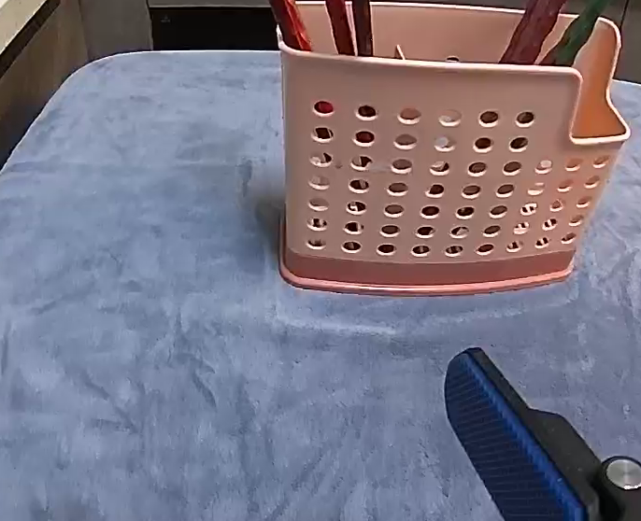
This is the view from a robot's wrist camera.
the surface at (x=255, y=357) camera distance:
29.3 centimeters
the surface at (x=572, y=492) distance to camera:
7.6 centimeters
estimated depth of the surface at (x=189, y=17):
71.9 centimeters
